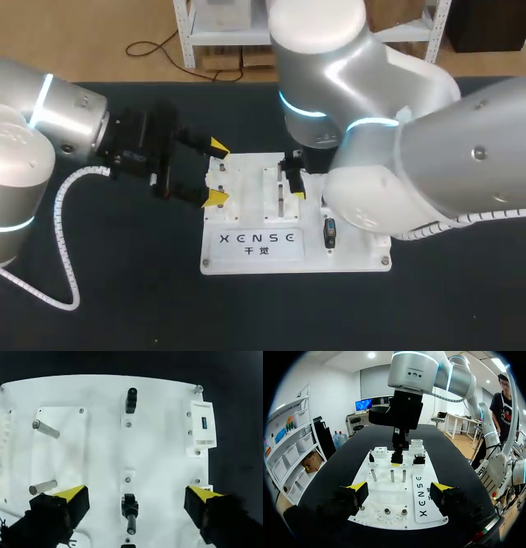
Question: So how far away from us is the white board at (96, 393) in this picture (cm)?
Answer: 14.5 cm

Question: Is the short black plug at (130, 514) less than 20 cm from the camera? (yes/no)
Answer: Yes

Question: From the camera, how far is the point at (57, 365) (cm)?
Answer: 15.1 cm

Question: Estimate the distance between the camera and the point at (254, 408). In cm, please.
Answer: 17.3 cm

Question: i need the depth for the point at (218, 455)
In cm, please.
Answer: 15.9 cm

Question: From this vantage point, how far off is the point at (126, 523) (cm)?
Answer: 13.4 cm

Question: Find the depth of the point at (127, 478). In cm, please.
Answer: 13.8 cm

